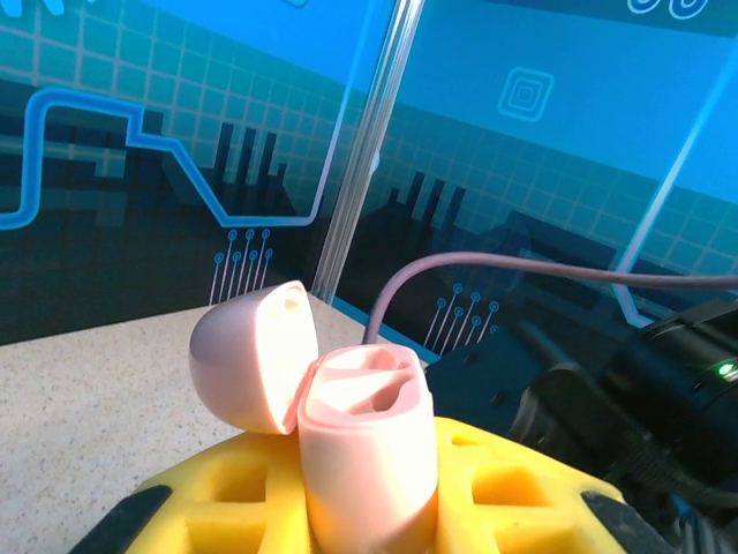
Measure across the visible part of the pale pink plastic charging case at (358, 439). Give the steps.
Physical size ≈ 4.5 cm
Edges: (243, 297), (433, 531)
Size in the image = sqrt((433 - 243)^2 + (531 - 297)^2) = 301 px
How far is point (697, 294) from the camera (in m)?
0.623
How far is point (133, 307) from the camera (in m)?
0.632
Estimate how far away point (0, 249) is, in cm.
47.4
